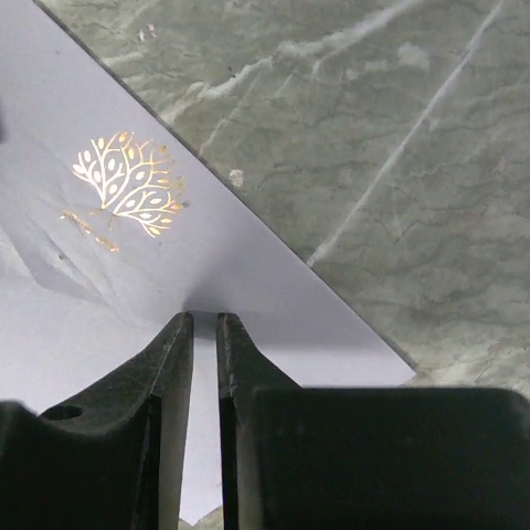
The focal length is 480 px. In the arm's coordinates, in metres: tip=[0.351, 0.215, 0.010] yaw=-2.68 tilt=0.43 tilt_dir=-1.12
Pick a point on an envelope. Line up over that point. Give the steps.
Envelope: pixel (19, 262)
Spot straight below the gripper: (206, 318)
Error right in the picture ≈ -0.055 m
Error up in the picture ≈ 0.020 m
Picture right, in the arm's axes = (cos(yaw), sin(yaw)) = (cos(-2.68), sin(-2.68)) = (-0.895, -0.445)
Picture up, in the arm's axes = (-sin(yaw), cos(yaw)) = (0.445, -0.895)
Move = error right * picture right + error up * picture up = -0.055 * (-0.895, -0.445) + 0.020 * (0.445, -0.895) = (0.058, 0.007) m
Goal = tip + move = (0.351, 0.215) + (0.058, 0.007) = (0.409, 0.222) m
Length of the move = sqrt(0.058^2 + 0.007^2) = 0.058 m
Lined up already (within 0.02 m)? 0.058 >= 0.02, so no
